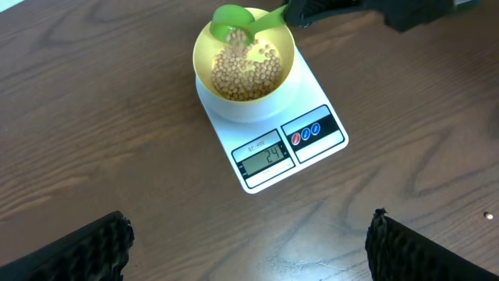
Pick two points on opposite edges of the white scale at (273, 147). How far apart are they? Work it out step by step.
Real span ≈ 15.0 cm
Edge pixels: (223, 146), (324, 95)
Apparent span = √((324 - 223)² + (146 - 95)²) = 113 px
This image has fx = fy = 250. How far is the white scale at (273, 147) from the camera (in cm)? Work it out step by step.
Distance = focal length × real span / apparent span = 250 × 15.0 / 113 = 33.2 cm
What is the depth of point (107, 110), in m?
0.381
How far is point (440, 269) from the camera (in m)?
0.064
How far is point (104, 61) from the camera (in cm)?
40.0
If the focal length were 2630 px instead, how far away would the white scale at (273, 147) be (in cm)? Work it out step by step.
Distance = focal length × real span / apparent span = 2630 × 15.0 / 113 = 349.1 cm
